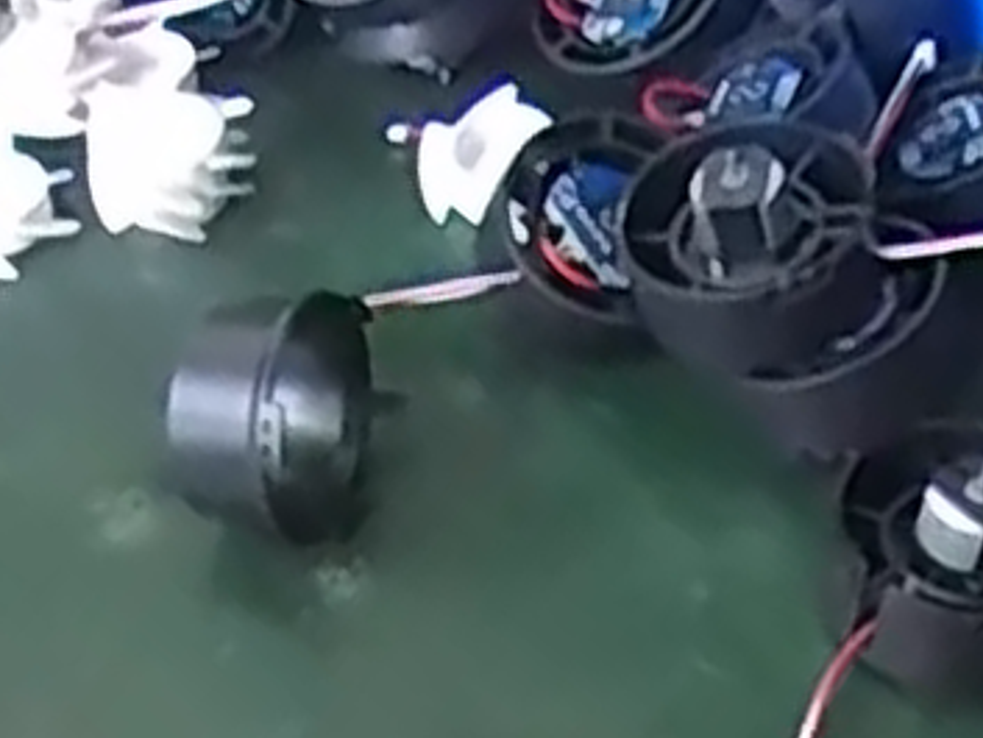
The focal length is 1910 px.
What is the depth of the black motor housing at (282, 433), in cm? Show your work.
Endpoints: (314, 291), (312, 543)
True size ≈ 5.4 cm
Size in pixels = √((314 - 312)² + (543 - 291)²) = 252 px
Distance from the camera = focal length · true size / size in pixels = 1910 · 5.4 / 252 = 40.9 cm
